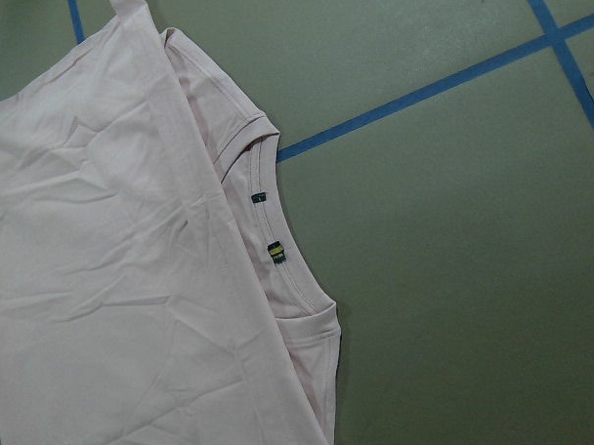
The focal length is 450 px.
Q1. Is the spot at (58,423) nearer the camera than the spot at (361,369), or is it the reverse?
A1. the spot at (361,369)

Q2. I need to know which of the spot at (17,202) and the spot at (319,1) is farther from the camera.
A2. the spot at (17,202)

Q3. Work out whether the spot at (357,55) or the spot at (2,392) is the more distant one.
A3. the spot at (2,392)

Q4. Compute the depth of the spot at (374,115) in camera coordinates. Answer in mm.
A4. ~369 millimeters

